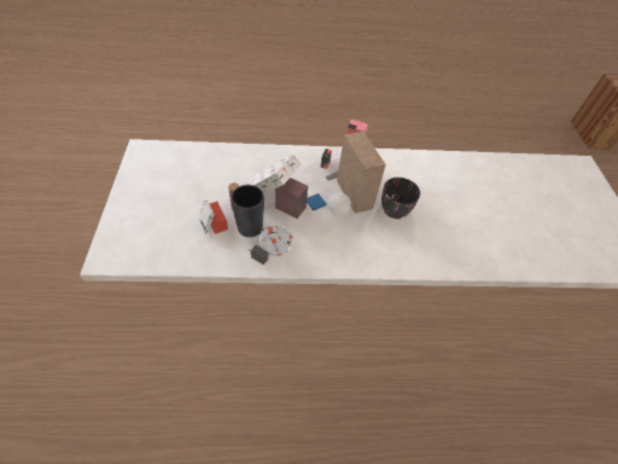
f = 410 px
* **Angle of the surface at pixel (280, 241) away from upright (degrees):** 89
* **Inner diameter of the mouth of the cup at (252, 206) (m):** 0.08
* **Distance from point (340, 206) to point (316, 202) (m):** 0.09
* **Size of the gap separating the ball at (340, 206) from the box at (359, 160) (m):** 0.01
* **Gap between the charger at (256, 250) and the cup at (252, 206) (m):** 0.04
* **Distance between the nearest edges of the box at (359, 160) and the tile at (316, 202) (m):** 0.07
